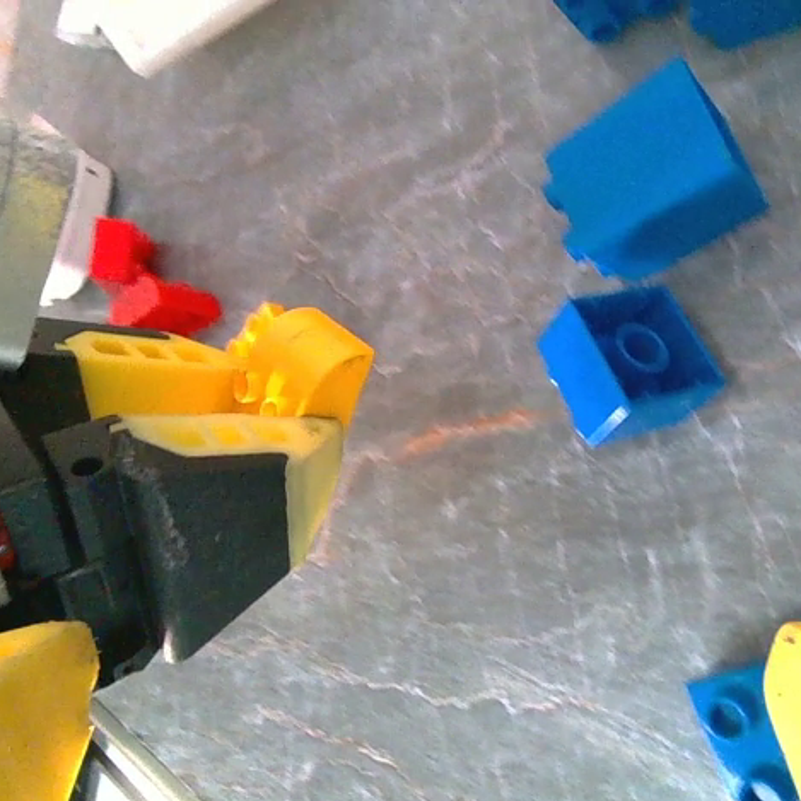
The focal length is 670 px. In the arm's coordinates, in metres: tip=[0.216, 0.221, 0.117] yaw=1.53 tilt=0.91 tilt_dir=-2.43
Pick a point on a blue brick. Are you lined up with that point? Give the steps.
Blue brick: at (728, 701)
Where the gripper would land if lowered vertically: (695, 591)
Error right in the image ~ 0.013 m
Error up in the image ~ -0.019 m
Image right, in the arm's axes = (cos(yaw), sin(yaw)) = (cos(1.53), sin(1.53)) = (0.041, 0.999)
Image up, in the arm's axes = (-sin(yaw), cos(yaw)) = (-0.999, 0.041)
Move = error right * image right + error up * image up = 0.013 * (0.041, 0.999) + (-0.019) * (-0.999, 0.041) = (0.020, 0.012) m
Target = tip + move = (0.216, 0.221) + (0.020, 0.012) = (0.236, 0.233) m
Length of the move = sqrt(0.020**2 + 0.012**2) = 0.023 m
Lined up (within 0.02 m)? 0.023 >= 0.02, so no
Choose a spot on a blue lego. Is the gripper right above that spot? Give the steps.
Blue lego: at (653, 180)
Where the gripper would land if lowered vertically: (695, 591)
Error right in the image ~ 0.008 m (as if seen from straight overhead; perspective puts the point's pixel left of the landing spot)
Error up in the image ~ 0.094 m
Image right, in the arm's axes = (cos(yaw), sin(yaw)) = (cos(1.53), sin(1.53)) = (0.041, 0.999)
Image up, in the arm's axes = (-sin(yaw), cos(yaw)) = (-0.999, 0.041)
Move = error right * image right + error up * image up = 0.008 * (0.041, 0.999) + 0.094 * (-0.999, 0.041) = (-0.094, 0.012) m
Target = tip + move = (0.216, 0.221) + (-0.094, 0.012) = (0.122, 0.233) m
Length of the move = sqrt((-0.094)**2 + 0.012**2) = 0.095 m
Lined up (within 0.02 m)? 0.095 >= 0.02, so no
